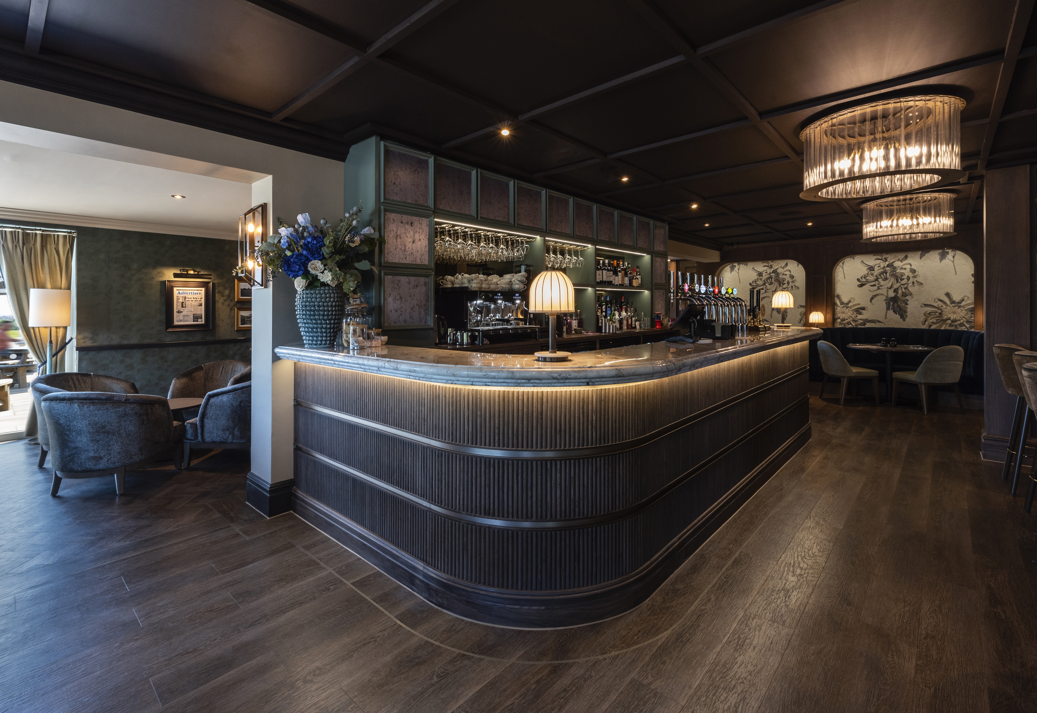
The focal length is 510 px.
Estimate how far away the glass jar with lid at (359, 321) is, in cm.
309.8
